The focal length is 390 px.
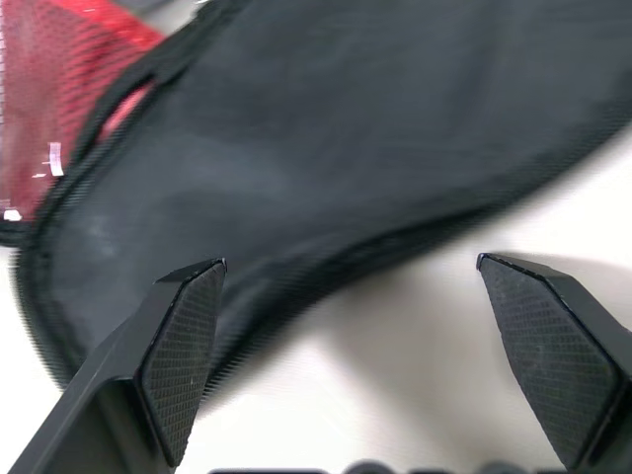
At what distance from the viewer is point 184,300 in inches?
2.96

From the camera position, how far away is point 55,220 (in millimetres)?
178

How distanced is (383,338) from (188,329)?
0.06m

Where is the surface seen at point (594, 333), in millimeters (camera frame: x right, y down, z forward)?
(46, 16, 63)

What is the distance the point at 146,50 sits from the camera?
0.19 meters

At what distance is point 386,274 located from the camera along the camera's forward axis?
11.4 cm

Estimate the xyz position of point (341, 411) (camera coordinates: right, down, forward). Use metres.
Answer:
(0.008, 0.049, 0.109)

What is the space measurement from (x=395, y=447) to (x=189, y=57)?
0.607ft

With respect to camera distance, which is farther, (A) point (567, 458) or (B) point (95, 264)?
(B) point (95, 264)

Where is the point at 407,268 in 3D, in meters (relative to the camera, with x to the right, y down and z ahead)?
(0.028, 0.009, 0.113)

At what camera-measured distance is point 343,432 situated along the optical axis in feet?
0.35

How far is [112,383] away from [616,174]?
12.6cm

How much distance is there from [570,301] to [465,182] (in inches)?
1.98

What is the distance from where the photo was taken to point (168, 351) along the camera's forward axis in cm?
6.7

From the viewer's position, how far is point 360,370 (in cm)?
11.0

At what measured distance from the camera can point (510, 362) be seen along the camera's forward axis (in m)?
0.09

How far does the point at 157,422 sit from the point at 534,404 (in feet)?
0.24

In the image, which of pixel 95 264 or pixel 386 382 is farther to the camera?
pixel 95 264

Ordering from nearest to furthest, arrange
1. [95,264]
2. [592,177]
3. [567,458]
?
[567,458]
[592,177]
[95,264]

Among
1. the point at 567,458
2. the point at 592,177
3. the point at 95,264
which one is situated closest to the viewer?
the point at 567,458

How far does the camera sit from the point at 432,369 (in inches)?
4.10

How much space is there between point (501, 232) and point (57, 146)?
20.1 cm

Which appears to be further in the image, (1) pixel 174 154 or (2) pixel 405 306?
(1) pixel 174 154
